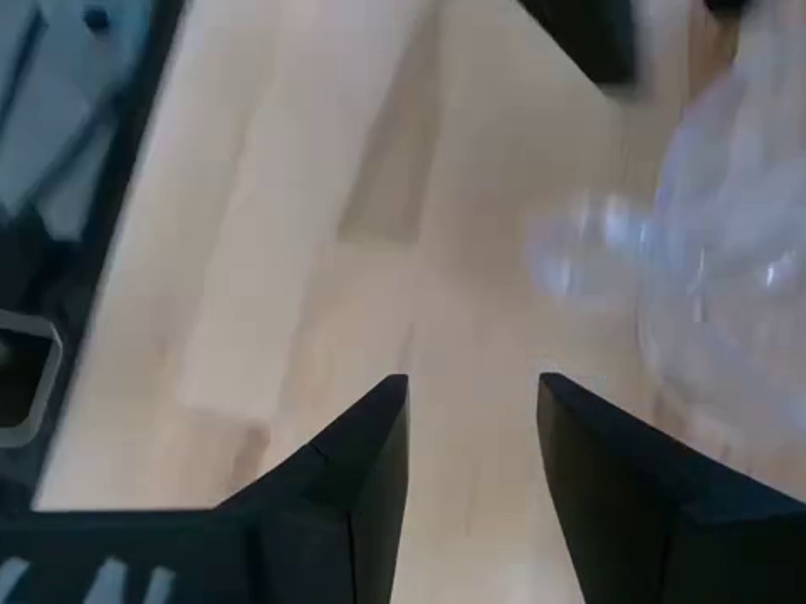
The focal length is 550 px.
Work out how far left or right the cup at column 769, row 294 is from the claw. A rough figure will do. right 9 centimeters
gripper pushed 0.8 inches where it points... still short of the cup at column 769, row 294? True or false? true
